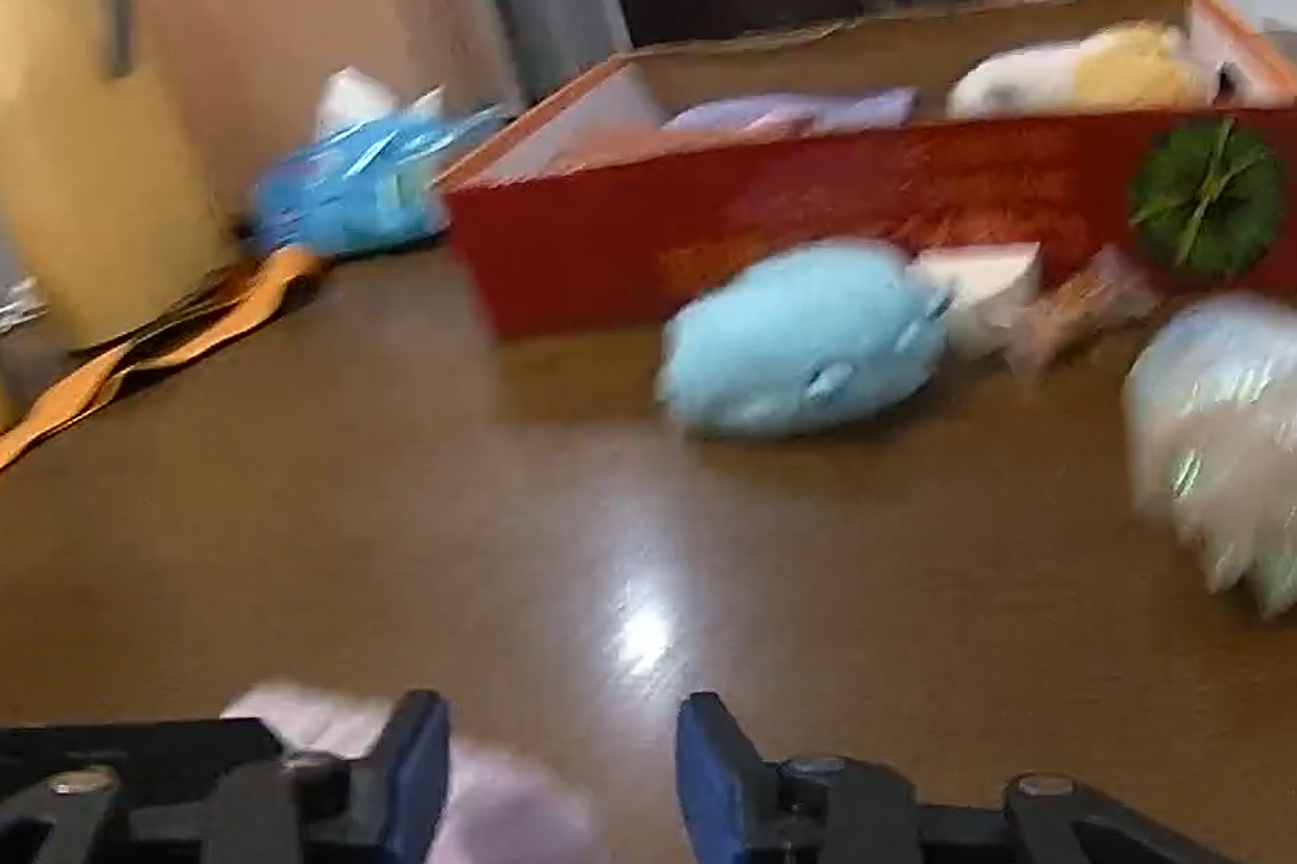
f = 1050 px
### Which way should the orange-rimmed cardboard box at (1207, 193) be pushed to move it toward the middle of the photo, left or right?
Left

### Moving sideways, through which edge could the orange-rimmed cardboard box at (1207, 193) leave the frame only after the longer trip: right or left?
Left

